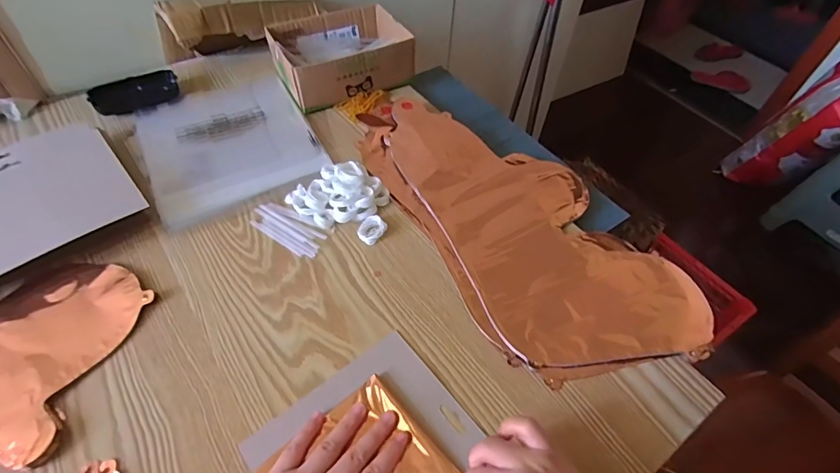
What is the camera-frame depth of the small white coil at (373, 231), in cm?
49.0
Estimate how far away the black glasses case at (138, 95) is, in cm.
62.5
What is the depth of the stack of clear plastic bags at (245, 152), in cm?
58.0
